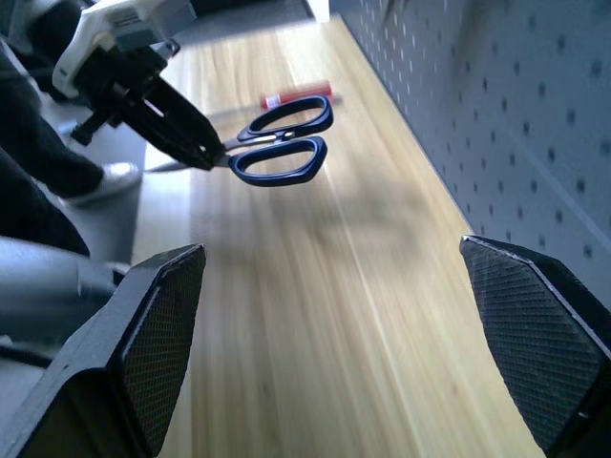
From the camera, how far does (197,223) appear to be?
352 millimetres

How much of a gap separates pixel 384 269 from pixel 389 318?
0.134ft

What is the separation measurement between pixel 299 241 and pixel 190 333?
236 mm

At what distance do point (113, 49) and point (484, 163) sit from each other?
0.265 m

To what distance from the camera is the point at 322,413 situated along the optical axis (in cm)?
23.7

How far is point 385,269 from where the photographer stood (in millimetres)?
295

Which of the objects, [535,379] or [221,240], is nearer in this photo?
[535,379]

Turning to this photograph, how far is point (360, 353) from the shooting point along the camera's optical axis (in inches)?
10.15

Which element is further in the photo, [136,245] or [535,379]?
[136,245]

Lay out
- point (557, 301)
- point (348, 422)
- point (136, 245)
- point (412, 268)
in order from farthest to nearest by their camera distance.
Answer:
point (136, 245)
point (412, 268)
point (348, 422)
point (557, 301)

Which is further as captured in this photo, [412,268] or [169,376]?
[412,268]

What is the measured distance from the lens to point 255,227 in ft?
1.115

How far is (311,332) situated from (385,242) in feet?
0.317

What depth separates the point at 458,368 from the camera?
243 millimetres

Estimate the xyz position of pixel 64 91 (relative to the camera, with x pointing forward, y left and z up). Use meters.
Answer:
(0.243, 0.155, 0.089)

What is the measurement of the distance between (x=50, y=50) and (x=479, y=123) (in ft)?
0.976

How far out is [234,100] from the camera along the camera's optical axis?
475 mm

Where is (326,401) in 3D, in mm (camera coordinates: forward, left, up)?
(242, -16, -112)

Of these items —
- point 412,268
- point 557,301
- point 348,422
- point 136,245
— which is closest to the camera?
point 557,301

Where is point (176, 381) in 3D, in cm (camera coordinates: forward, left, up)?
(7.8, 2.6, -3.2)

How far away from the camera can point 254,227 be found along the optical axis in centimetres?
34.0

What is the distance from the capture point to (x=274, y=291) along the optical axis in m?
0.297

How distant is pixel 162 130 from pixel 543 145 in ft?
0.849
